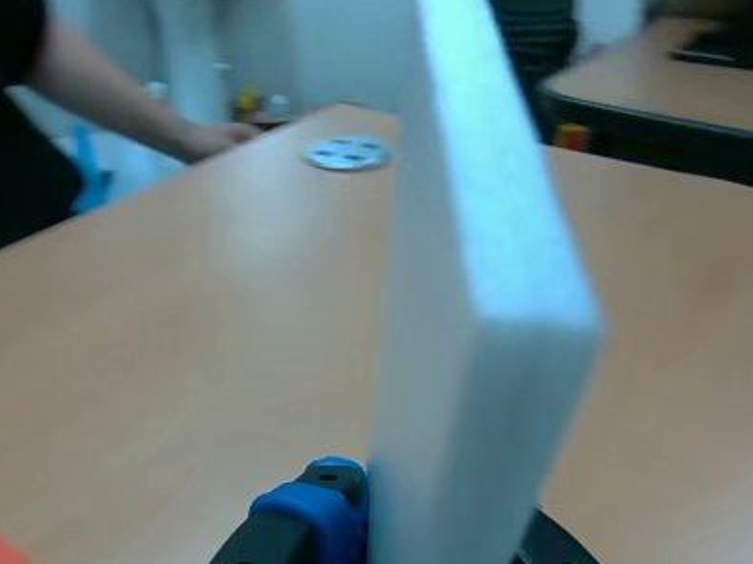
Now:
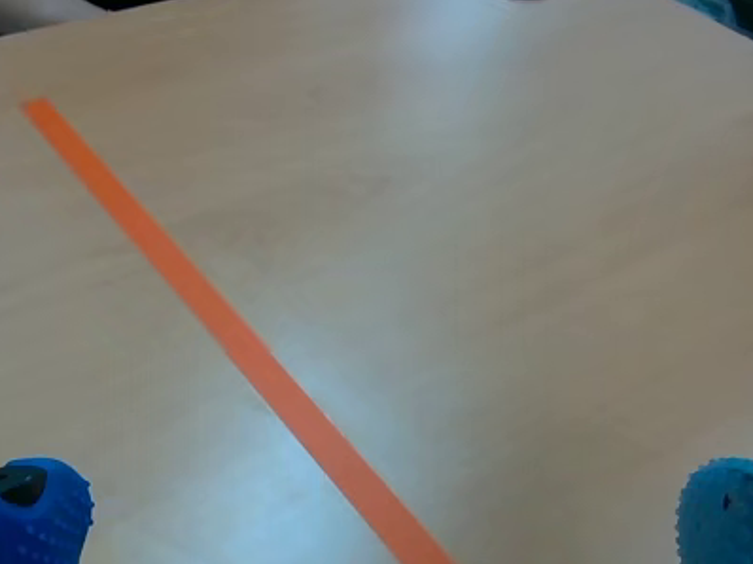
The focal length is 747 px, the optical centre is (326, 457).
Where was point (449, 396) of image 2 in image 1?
out of view
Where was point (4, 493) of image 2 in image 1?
on the gripper
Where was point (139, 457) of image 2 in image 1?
out of view
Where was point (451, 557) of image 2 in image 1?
out of view
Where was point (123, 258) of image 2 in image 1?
out of view
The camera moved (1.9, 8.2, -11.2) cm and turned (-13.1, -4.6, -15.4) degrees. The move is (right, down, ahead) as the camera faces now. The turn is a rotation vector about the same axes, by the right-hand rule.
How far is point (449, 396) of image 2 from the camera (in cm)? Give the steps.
Match in image 1: out of view, so can't triangulate
Estimated depth ≈ 37.1 cm
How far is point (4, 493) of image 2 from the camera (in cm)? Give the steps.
Match in image 1: it moves with the camera, so can't triangulate
Estimated depth ≈ 9.3 cm
